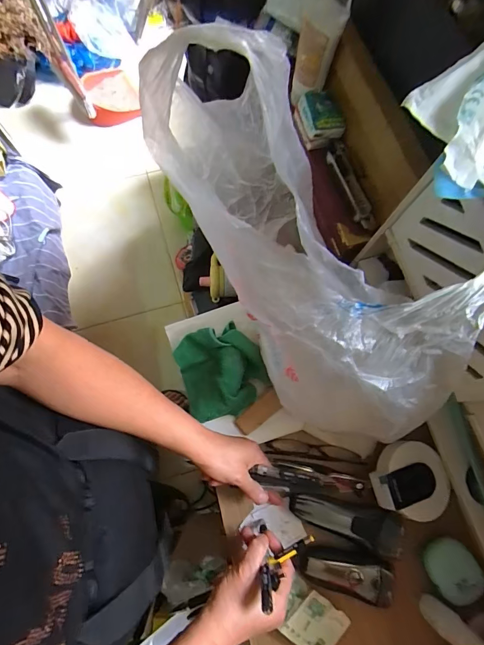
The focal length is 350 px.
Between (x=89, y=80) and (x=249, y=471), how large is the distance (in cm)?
183.1

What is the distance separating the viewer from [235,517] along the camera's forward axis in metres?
0.471

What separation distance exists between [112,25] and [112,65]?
0.141 m

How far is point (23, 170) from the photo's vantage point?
45.30 inches

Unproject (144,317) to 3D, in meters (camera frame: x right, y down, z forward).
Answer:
(-0.384, -0.017, 1.346)

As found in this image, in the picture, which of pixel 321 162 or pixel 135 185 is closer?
pixel 321 162

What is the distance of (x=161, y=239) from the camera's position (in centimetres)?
147.2

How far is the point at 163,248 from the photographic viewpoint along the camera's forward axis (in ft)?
4.792

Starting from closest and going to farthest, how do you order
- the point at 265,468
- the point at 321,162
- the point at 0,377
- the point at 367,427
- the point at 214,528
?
the point at 0,377
the point at 367,427
the point at 265,468
the point at 321,162
the point at 214,528

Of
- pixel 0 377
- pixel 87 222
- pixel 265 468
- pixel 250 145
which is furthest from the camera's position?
pixel 87 222

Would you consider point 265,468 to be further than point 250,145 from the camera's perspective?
Yes

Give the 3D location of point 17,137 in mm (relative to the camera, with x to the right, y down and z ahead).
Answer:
(-989, -814, 1512)

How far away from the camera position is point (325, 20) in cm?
46.0

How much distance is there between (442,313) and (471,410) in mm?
206

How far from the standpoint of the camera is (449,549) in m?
0.472

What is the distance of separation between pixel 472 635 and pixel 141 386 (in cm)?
45.8

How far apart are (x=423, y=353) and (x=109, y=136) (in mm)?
1661

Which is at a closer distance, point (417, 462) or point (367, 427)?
point (367, 427)

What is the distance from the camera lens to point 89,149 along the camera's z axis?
153.8cm

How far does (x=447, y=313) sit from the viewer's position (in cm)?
27.2

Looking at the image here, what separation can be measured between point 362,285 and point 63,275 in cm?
104.3

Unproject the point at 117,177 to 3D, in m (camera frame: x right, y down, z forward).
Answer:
(-0.540, -0.622, 1.493)

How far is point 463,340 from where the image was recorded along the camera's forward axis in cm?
28.8
